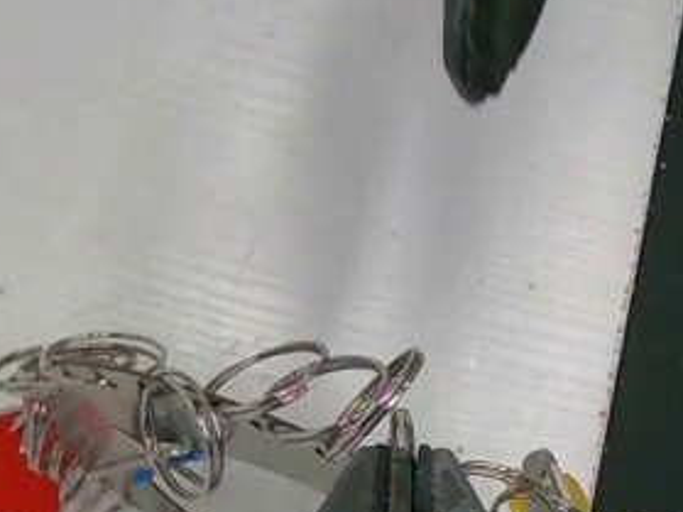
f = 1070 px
Estimate the distance from the camera to the surface at column 91, row 209. Answer in a sentence.
The depth is 0.297 m.
Estimate the distance from the camera to the surface at column 380, row 256. Answer in a sentence.
The depth is 0.302 m.
Estimate the distance from the camera to the surface at column 627, row 260. Answer in a sentence.
The depth is 0.307 m.
